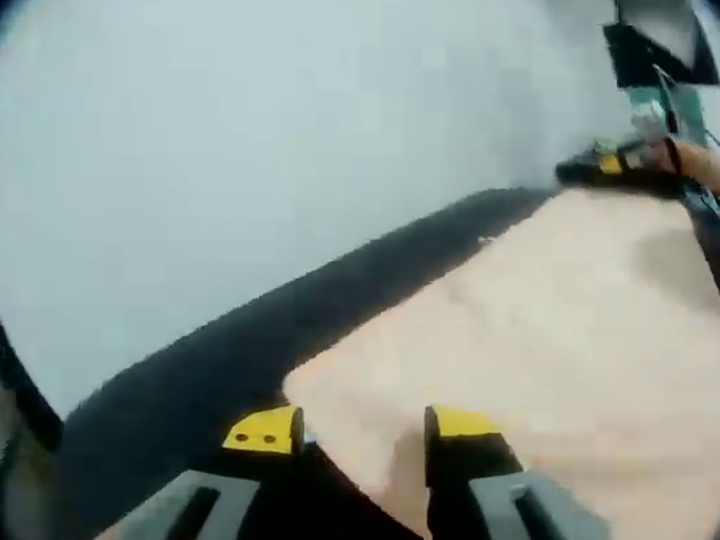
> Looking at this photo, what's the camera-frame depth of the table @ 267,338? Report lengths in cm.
32.8 cm.
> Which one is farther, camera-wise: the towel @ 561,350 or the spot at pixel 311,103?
The spot at pixel 311,103.
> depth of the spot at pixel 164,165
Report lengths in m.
0.354 m.
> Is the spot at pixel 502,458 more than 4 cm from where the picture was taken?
Yes.
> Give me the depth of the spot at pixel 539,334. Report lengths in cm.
18.6 cm.
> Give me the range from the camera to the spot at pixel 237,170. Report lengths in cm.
42.9 cm.
